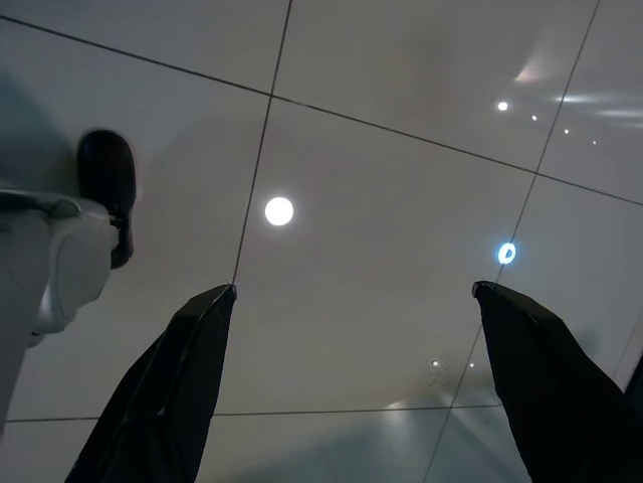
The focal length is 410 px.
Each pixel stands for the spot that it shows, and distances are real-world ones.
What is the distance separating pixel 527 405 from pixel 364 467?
0.911m

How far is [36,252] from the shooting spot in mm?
223

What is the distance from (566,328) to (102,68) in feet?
1.996

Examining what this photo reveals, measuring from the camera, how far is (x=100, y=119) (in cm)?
54.1

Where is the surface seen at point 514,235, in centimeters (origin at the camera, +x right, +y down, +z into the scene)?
(39.7, -0.3, 83.3)

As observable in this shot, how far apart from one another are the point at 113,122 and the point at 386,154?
1.372 ft

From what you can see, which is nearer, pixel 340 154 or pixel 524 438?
pixel 524 438

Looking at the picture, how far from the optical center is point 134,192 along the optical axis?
21.79 inches

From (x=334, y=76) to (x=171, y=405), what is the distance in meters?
0.610

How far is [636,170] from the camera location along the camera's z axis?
0.889 metres

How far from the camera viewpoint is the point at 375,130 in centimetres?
66.8

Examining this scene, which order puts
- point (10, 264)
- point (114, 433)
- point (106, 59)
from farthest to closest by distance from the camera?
point (106, 59), point (10, 264), point (114, 433)

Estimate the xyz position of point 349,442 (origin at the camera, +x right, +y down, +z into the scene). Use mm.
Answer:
(57, 426, 844)

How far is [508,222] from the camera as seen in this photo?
0.827 metres

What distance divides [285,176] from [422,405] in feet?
1.879

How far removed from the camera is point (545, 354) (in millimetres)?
80

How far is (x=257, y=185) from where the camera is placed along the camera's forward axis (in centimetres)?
63.3

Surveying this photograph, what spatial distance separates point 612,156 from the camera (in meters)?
0.864

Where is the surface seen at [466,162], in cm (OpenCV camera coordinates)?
(27.3, -14.1, 76.2)

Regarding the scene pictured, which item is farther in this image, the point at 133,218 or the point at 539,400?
the point at 133,218

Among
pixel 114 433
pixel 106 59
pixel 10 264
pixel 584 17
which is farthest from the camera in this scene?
pixel 584 17

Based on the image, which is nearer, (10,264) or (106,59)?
(10,264)

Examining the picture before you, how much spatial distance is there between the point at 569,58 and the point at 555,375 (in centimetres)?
91.5
